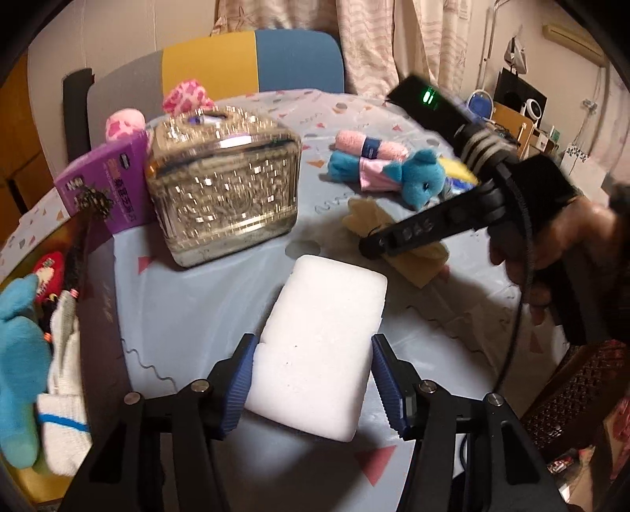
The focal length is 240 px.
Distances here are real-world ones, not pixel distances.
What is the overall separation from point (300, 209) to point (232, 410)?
0.212 m

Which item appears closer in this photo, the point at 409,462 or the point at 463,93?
the point at 409,462

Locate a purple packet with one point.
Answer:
(106, 184)

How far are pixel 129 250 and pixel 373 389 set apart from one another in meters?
0.255

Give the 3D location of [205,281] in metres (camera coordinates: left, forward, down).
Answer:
(0.084, 0.177, 0.004)

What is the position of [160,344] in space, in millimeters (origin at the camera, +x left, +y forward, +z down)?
(105, 138, 48)

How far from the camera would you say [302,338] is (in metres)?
0.114

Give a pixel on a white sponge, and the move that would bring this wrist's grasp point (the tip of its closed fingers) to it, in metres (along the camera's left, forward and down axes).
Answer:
(323, 347), offset (-0.005, -0.019, -0.001)

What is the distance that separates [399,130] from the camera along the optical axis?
1.491ft

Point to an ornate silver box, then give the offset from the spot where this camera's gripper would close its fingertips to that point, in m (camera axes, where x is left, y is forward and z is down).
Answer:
[224,189], offset (0.061, 0.022, -0.094)

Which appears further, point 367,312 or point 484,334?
point 484,334

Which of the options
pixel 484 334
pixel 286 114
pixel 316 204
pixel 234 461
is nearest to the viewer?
pixel 234 461

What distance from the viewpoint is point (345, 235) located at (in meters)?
0.223

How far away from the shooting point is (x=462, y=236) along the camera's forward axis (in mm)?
240

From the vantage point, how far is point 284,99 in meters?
0.570

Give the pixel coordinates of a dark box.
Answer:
(98, 328)

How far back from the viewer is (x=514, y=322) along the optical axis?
159 millimetres

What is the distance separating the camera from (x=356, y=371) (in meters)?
0.106

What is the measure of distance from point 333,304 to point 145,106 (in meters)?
1.011

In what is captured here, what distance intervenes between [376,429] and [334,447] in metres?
0.026

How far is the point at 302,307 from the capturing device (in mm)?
124
